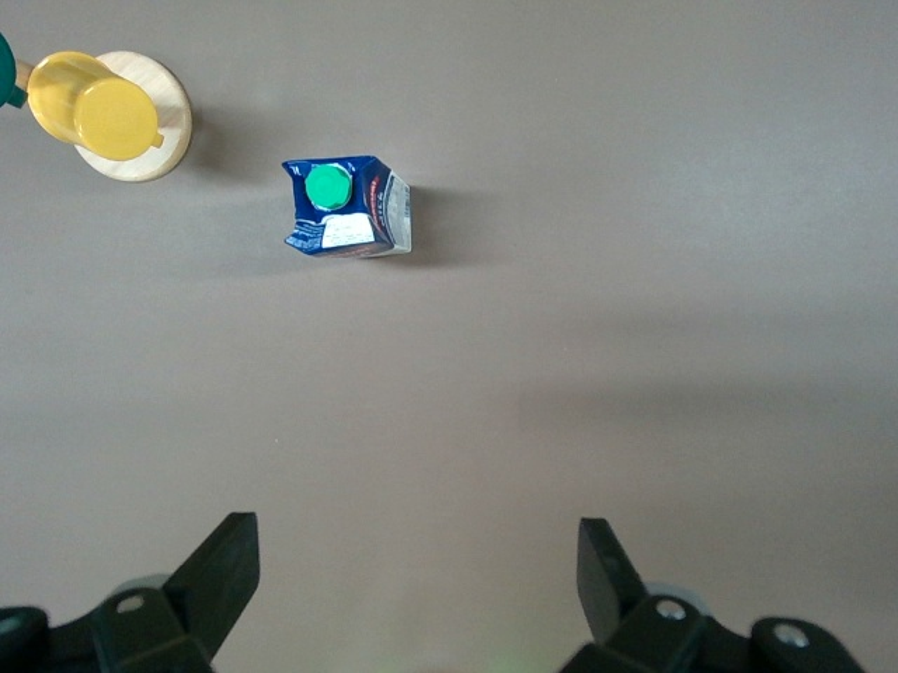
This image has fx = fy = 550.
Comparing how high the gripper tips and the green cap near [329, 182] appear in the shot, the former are lower.
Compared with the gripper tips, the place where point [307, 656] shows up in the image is lower.
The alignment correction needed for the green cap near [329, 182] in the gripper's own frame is 3.1 in left and 6.2 in up.
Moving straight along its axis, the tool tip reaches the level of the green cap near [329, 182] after 9.5 in.
